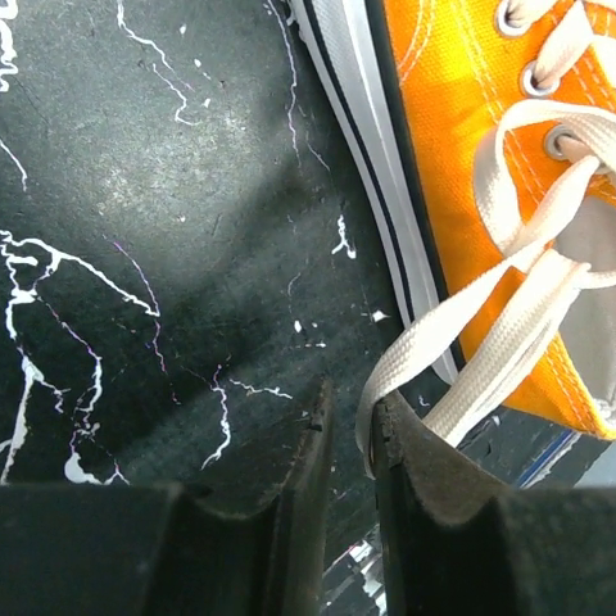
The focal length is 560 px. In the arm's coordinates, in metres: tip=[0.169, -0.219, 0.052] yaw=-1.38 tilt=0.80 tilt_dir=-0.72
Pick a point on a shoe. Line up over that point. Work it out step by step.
Shoe: pixel (479, 90)
Going straight down, the gripper lands at: (277, 333)
Error right in the picture ≈ 0.039 m
Error up in the picture ≈ 0.072 m
Picture right, in the arm's axes = (cos(yaw), sin(yaw)) = (cos(-1.38), sin(-1.38)) = (0.190, -0.982)
Picture up, in the arm's axes = (-sin(yaw), cos(yaw)) = (0.982, 0.190)
Move = error right * picture right + error up * picture up = 0.039 * (0.190, -0.982) + 0.072 * (0.982, 0.190) = (0.078, -0.025) m
New position = tip + move = (0.169, -0.219) + (0.078, -0.025) = (0.247, -0.244) m
Length of the move = sqrt(0.078^2 + (-0.025)^2) = 0.082 m
Lined up before the move (within 0.02 m)? 0.082 >= 0.02, so no
